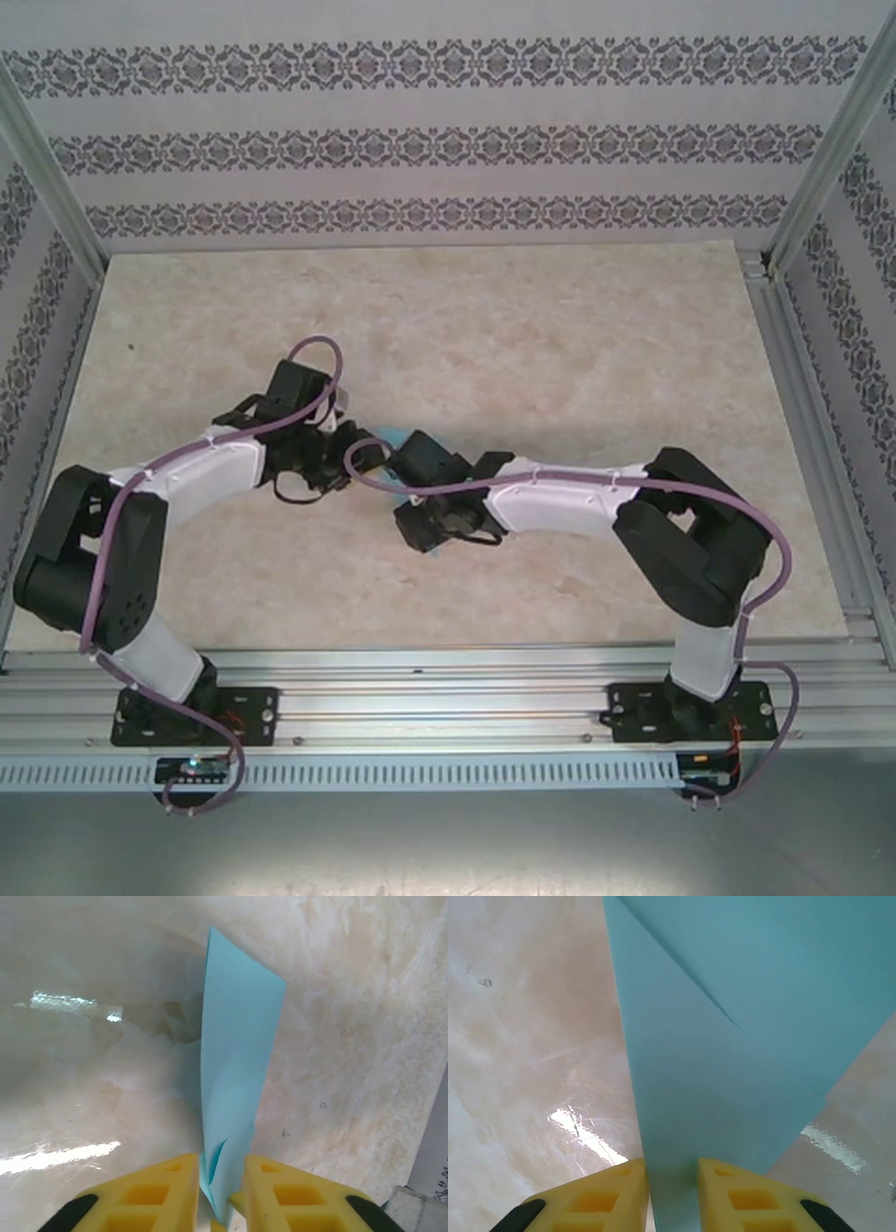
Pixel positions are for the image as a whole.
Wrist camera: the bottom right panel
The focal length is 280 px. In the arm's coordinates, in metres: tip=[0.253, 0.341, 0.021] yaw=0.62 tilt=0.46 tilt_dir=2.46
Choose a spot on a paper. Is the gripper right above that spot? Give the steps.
Paper: at (728, 1071)
Where the gripper would land: (677, 1159)
Offset right in the picture ≈ 0.019 m
Offset up in the picture ≈ 0.033 m
Picture right, in the arm's axes = (cos(yaw), sin(yaw)) = (cos(0.62), sin(0.62)) = (0.814, 0.581)
Picture up, in the arm's axes = (-sin(yaw), cos(yaw)) = (-0.581, 0.814)
Move = offset right × picture right + offset up × picture up = 0.019 × (0.814, 0.581) + 0.033 × (-0.581, 0.814) = (-0.004, 0.038) m
Target = tip + move = (0.253, 0.341) + (-0.004, 0.038) = (0.249, 0.379) m
Distance to move = √((-0.004)² + 0.038²) = 0.038 m
Lined up (within 0.02 m)? 0.038 ≥ 0.02, so no
